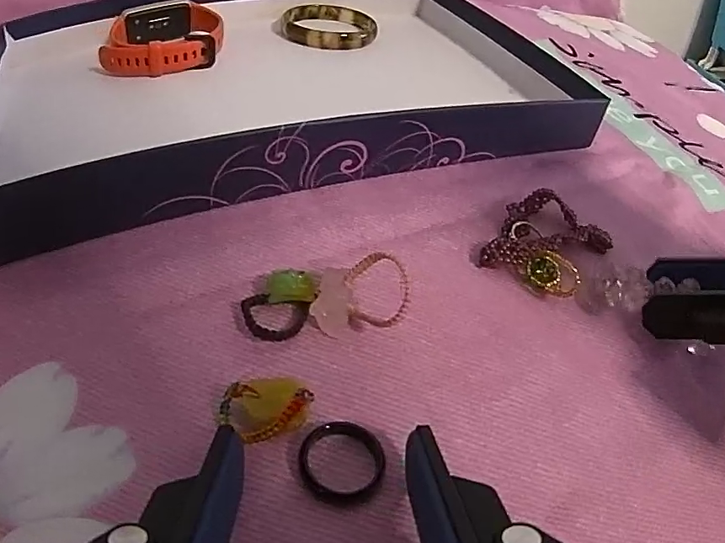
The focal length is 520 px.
Operator: Which one is more distant from the lens: the yellow charm seen at [266, 412] or the dark blue tray seen at [166, 203]?
Robot: the dark blue tray
Operator: From end to end, how long is the yellow charm seen at [266, 412]?
Robot: ~0.025 m
